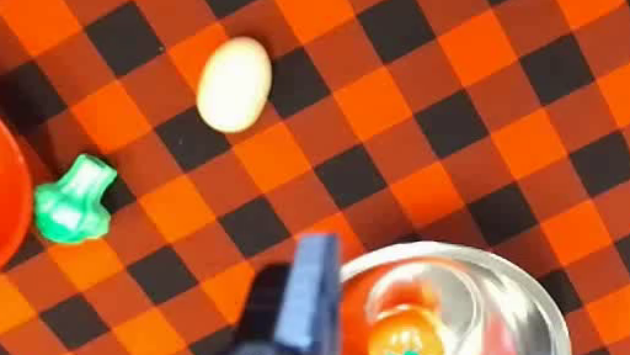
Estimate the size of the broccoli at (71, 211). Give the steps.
True size ≈ 5.8 cm
Edges: (67, 244), (80, 156)
Size in the image = √((80 − 67)² + (244 − 156)²) = 89 px
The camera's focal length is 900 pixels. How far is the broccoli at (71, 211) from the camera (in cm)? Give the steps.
Distance = focal length × true size / size in the image = 900 × 5.8 / 89 = 58.7 cm
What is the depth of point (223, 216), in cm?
64.2
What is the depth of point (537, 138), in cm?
62.1
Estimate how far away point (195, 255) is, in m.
0.654
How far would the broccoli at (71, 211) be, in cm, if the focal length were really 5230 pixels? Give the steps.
Distance = focal length × true size / size in the image = 5230 × 5.8 / 89 = 340.8 cm
